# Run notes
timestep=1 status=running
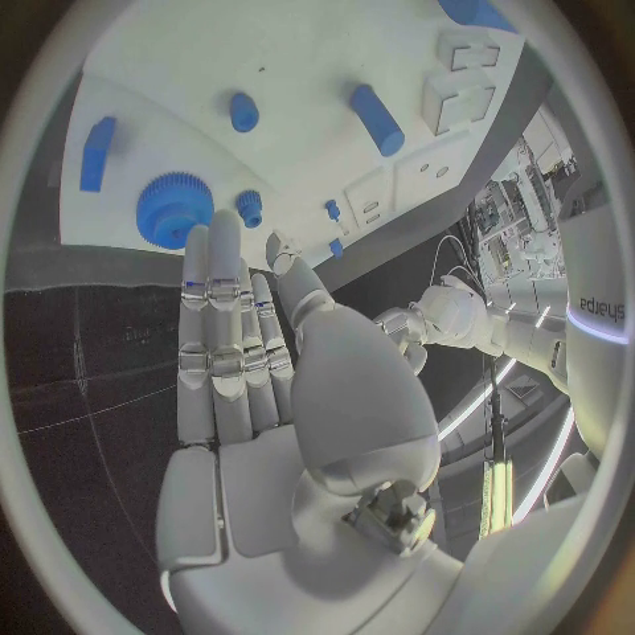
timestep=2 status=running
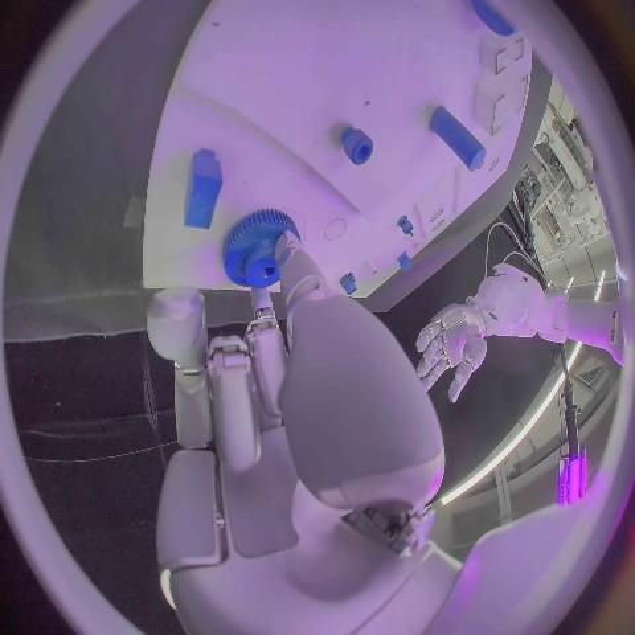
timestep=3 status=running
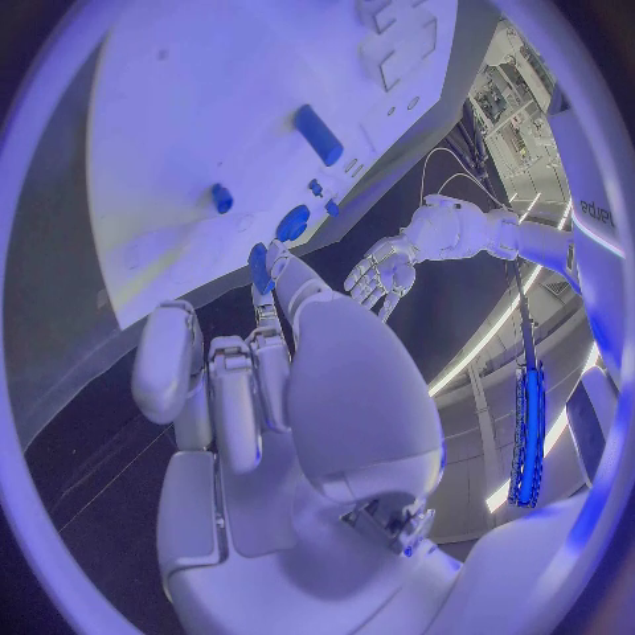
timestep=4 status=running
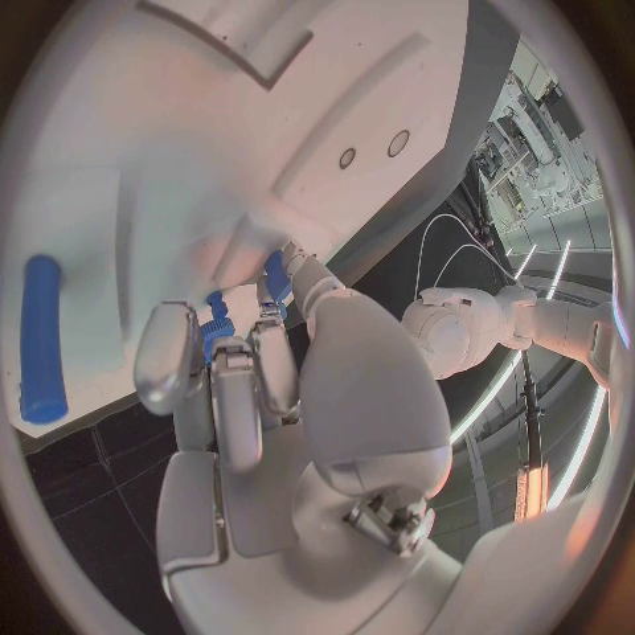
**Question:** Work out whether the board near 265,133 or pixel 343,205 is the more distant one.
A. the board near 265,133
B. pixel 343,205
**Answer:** B

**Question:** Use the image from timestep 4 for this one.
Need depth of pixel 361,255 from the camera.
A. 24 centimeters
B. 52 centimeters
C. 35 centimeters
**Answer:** C

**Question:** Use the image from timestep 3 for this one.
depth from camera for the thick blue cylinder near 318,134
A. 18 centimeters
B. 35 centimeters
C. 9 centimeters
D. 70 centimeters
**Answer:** C

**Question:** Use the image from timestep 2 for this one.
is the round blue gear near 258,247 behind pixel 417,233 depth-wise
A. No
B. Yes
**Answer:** A

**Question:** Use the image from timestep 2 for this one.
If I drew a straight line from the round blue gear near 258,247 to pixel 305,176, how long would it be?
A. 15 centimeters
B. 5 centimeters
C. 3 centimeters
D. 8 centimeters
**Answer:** B

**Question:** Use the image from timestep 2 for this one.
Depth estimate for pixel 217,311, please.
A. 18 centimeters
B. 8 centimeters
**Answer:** A

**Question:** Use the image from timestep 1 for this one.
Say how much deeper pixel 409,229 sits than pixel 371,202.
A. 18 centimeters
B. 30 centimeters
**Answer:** A

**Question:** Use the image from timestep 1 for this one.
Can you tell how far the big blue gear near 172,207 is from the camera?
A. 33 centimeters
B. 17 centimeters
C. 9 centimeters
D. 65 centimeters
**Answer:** C

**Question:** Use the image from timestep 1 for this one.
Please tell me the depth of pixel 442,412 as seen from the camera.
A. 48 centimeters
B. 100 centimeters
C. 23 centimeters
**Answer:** B

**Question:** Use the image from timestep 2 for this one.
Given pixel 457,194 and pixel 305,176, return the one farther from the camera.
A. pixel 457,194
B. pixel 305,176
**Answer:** A

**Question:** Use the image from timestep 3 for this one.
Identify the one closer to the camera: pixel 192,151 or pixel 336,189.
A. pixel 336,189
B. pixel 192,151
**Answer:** B

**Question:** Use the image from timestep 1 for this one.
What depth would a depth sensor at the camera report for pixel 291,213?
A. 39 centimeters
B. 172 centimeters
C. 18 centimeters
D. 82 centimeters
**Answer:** C

